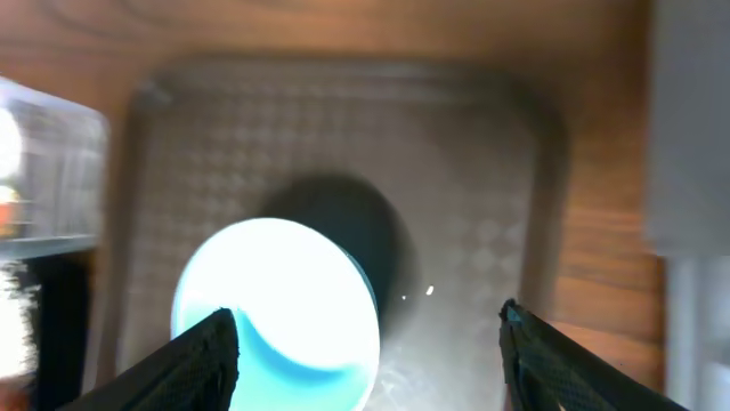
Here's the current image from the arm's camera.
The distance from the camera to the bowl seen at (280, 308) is 0.24 meters.
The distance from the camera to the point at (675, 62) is 0.18 meters.
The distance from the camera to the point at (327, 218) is 0.23 meters.
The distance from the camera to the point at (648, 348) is 0.19 meters.
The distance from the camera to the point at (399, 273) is 0.22 meters.
